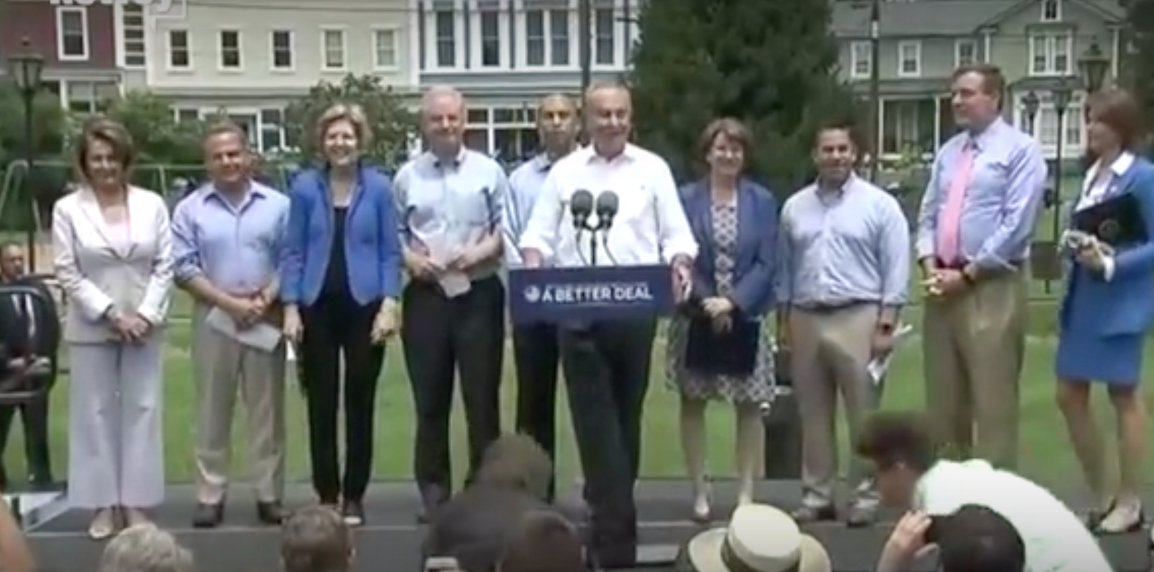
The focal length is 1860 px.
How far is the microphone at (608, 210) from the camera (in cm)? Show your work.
Opposite edges: (608, 190), (605, 230)
Physical size parallel to the image plane ≈ 13.2 cm
Size in pixels = √((608 - 605)² + (230 - 190)²) = 40 px
Depth = focal length · physical size / size in pixels = 1860 · 13.2 / 40 = 613.8 cm
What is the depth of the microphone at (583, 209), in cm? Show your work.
Opposite edges: (581, 189), (581, 229)
Physical size parallel to the image plane ≈ 13.3 cm
Size in pixels = 229 - 189 = 40 px
Depth = focal length · physical size / size in pixels = 1860 · 13.3 / 40 = 618.5 cm
